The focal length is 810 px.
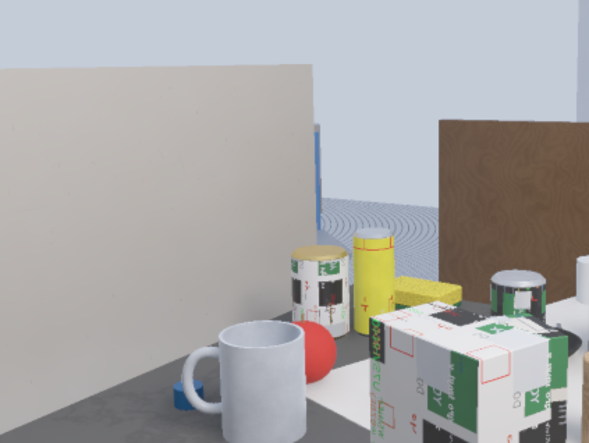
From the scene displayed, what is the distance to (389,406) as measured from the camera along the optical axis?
21.87 inches

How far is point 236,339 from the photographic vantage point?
803 mm

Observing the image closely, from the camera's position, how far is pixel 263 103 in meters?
1.21

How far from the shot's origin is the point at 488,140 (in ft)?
4.80

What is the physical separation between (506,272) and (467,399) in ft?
1.14

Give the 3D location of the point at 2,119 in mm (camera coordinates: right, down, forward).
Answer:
(-307, -108, 863)

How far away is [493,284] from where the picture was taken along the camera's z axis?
2.604 feet

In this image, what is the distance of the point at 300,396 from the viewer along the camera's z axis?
76.5 cm

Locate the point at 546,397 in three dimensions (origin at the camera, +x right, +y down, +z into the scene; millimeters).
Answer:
(159, 111, 512)

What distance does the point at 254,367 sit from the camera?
73.9cm

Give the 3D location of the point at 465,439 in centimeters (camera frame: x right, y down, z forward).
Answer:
(10.3, 13.1, 49.3)

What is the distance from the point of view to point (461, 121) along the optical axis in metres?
1.49

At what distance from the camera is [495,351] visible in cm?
48.8
